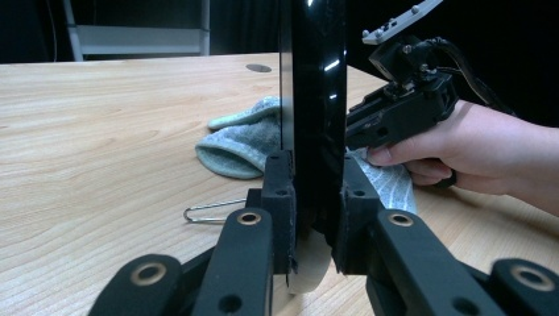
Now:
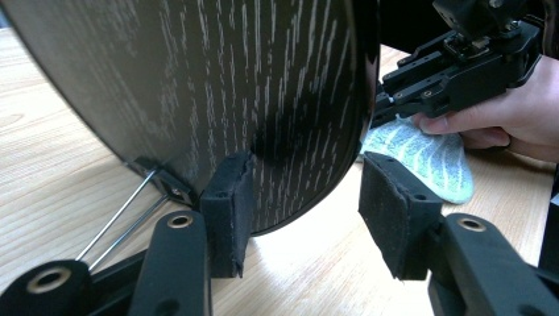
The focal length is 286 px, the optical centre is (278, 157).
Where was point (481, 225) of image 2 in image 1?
on the gripper
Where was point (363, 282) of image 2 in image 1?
hidden
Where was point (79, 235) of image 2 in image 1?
hidden
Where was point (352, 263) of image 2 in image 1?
hidden
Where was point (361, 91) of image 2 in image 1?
moved
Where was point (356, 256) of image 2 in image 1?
hidden
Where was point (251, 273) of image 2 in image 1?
hidden
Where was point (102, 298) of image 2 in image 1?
on the gripper
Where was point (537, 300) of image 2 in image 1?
on the gripper
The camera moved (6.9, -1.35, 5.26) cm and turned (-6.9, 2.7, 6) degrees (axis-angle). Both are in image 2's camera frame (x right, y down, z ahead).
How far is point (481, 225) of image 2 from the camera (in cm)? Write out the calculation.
Same point in image 1: it moves with the camera, so can't triangulate
Depth ≈ 6.5 cm
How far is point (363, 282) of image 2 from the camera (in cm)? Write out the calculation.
Same point in image 1: hidden, so can't triangulate
Depth ≈ 16.0 cm
